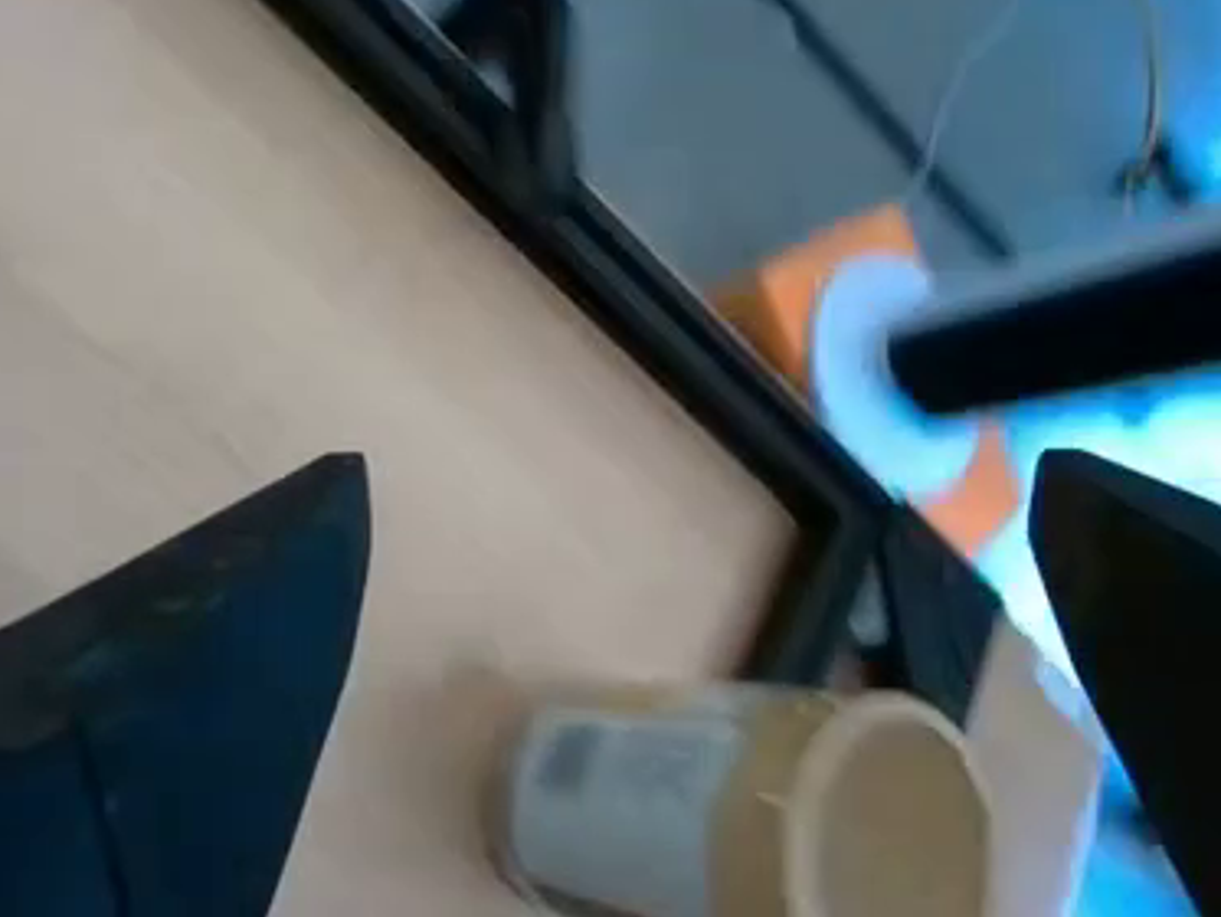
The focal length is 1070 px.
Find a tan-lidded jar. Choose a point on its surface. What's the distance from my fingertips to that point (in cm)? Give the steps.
Where the fingertips would meet: at (700, 524), depth ≈ 10.9 cm
Tan-lidded jar: at (751, 790), depth ≈ 20.4 cm
Ahead = object depth - fingertip depth = 20.4 - 10.9 = 9.5 cm
Right of the fingertips ≈ 1.9 cm
Down from the fingertips ≈ 6.7 cm
Straight-line distance = sqrt(ahead^2 + right^2 + down^2) = sqrt(9.5^2 + 1.9^2 + 6.7^2) = 11.8 cm
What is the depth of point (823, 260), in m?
1.314
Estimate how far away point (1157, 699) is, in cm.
8.8
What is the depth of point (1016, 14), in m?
2.268
